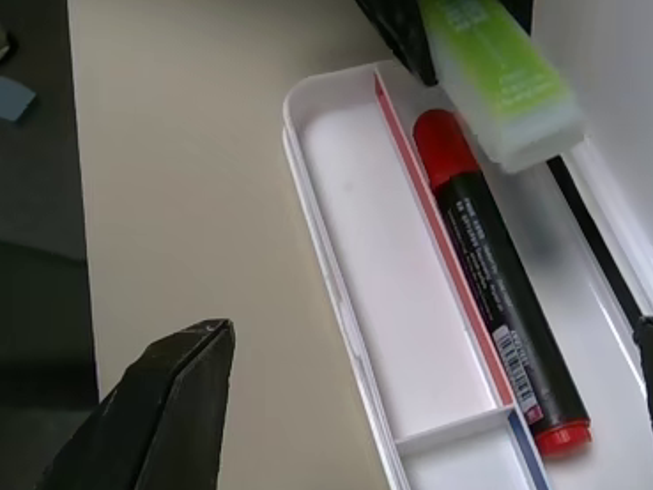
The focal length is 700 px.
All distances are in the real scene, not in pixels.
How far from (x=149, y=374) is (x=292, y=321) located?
0.12 metres

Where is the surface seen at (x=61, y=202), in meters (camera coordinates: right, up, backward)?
(-0.430, 0.066, -1.180)

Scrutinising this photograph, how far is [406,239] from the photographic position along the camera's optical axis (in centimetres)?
23.1

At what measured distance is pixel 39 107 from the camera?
4.250 ft

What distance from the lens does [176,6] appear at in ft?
0.98

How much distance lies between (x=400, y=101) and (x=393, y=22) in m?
0.07

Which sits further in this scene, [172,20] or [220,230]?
[172,20]

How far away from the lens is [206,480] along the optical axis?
0.346 ft

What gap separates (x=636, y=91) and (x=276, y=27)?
14.5 cm

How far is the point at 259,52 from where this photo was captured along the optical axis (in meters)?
0.28

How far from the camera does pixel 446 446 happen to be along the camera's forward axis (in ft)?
0.63

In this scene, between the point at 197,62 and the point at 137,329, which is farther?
the point at 197,62

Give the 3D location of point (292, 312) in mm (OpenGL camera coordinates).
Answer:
(-11, -22, -222)

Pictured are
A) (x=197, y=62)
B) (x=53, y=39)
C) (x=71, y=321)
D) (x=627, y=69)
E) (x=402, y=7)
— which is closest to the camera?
(x=402, y=7)

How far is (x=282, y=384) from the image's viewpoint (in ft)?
0.69

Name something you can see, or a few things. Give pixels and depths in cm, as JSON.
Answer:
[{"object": "marker", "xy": [510, 296], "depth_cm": 20.1}, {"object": "open pencil case", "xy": [411, 464], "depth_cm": 19.1}]

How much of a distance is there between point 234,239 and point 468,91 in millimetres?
95

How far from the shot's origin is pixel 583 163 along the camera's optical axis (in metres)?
0.23
